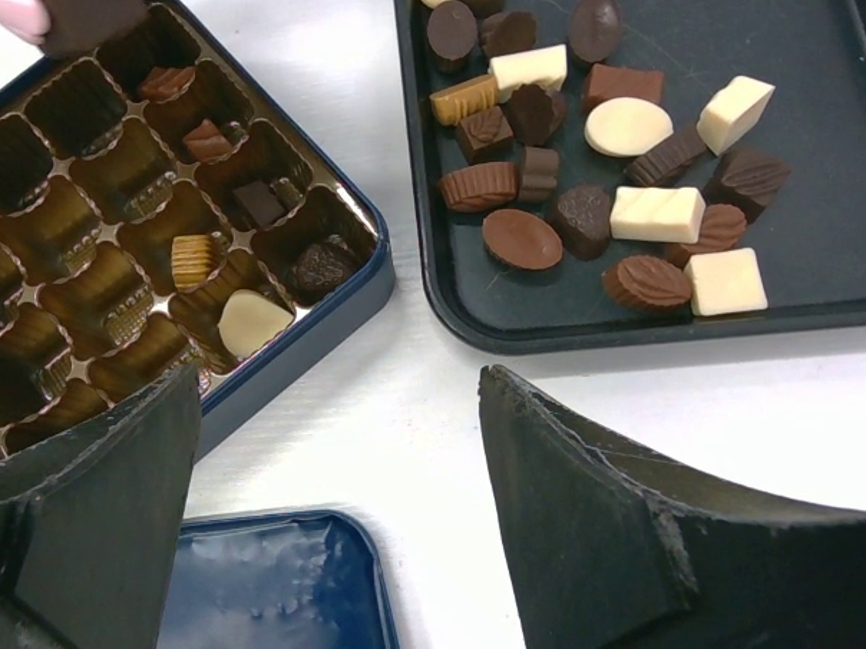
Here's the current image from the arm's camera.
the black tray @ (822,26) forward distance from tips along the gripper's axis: 22.0 cm.
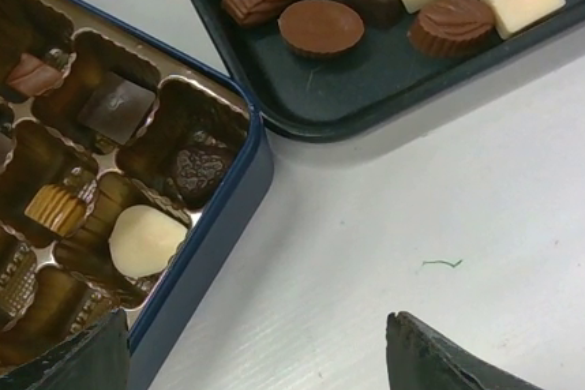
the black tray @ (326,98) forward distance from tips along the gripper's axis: 14.6 cm.
